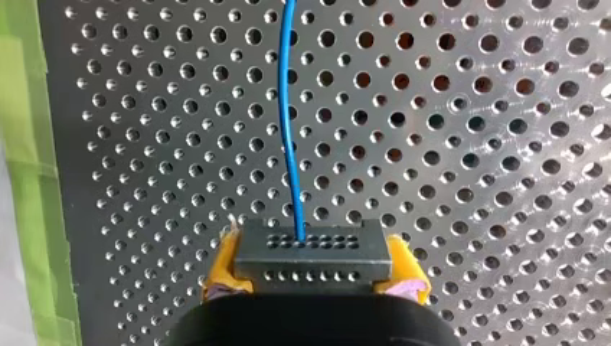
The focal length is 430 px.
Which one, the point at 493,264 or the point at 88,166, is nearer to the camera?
the point at 493,264

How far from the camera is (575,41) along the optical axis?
207mm

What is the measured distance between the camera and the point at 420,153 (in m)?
0.24

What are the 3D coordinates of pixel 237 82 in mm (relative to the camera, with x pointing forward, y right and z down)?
(246, -40, -58)

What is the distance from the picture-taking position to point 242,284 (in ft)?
0.37

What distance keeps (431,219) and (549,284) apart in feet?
0.25

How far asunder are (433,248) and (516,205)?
52 mm

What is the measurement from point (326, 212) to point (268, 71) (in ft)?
0.30

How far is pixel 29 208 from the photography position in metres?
0.31

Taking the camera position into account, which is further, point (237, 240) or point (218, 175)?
point (218, 175)

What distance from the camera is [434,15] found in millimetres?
215

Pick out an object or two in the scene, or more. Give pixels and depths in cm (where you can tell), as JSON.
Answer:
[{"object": "connector", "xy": [313, 248], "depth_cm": 11.4}, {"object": "blue cable", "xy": [284, 111]}, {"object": "perforated table", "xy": [469, 144], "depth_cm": 23.3}, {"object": "green tape", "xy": [19, 144], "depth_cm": 29.2}]

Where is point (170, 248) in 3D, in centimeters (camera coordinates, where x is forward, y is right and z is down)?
(29.7, -9.3, 4.3)

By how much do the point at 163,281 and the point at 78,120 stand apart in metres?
0.12

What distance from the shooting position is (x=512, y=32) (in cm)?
21.0

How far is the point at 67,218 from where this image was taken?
30.6 cm

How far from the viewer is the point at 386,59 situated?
0.23 meters

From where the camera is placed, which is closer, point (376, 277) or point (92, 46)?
point (376, 277)
